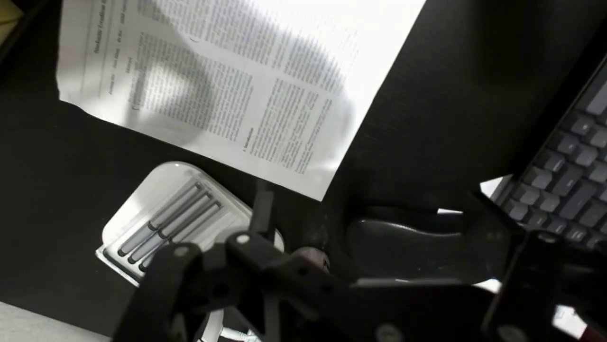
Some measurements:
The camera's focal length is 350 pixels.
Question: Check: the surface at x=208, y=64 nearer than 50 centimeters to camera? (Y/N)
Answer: Y

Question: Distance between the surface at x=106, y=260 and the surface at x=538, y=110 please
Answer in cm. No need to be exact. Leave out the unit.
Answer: 48

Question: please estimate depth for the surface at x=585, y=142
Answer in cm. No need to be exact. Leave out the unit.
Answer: 31

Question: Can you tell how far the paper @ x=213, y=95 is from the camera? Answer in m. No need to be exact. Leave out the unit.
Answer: 0.33

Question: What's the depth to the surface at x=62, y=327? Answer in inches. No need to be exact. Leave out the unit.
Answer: 20

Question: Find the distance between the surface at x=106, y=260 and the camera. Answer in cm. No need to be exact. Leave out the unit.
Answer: 40

